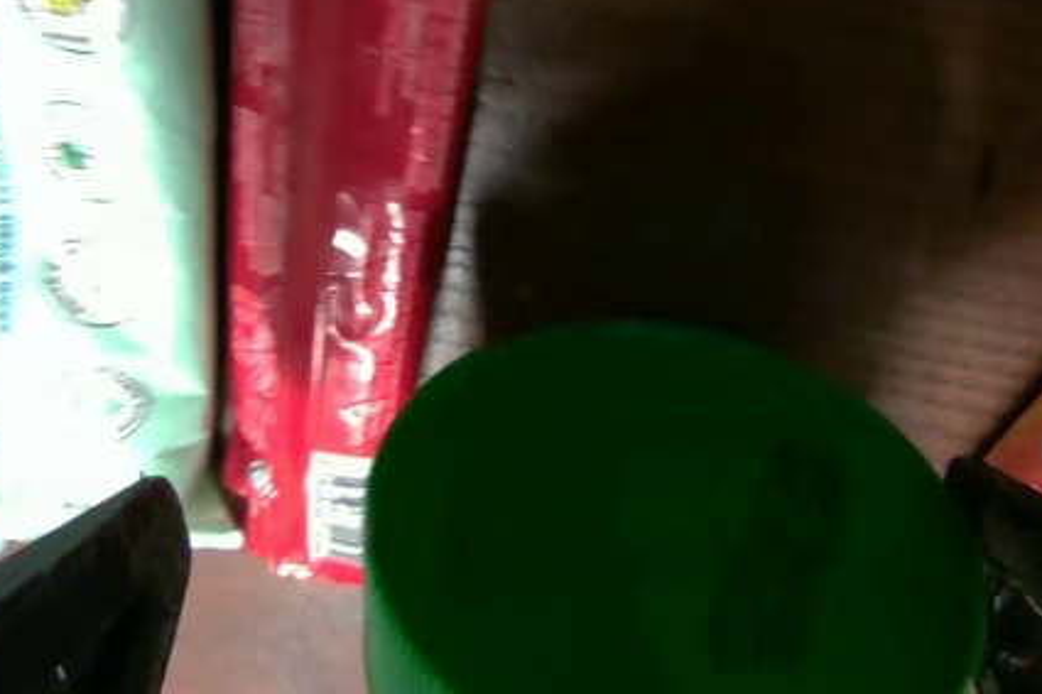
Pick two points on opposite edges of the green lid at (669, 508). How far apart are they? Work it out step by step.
True size ≈ 6.4 cm
Edge pixels: (371, 508), (952, 508)
Size in the image = 952 − 371 = 581 px
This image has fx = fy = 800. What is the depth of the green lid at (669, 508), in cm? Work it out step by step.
Distance from the camera = focal length × true size / size in the image = 800 × 6.4 / 581 = 8.8 cm
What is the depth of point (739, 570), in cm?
7.8
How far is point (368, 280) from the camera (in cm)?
10.4
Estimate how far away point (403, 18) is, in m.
0.09
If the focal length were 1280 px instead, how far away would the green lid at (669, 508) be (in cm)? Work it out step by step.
Distance from the camera = focal length × true size / size in the image = 1280 × 6.4 / 581 = 14.1 cm
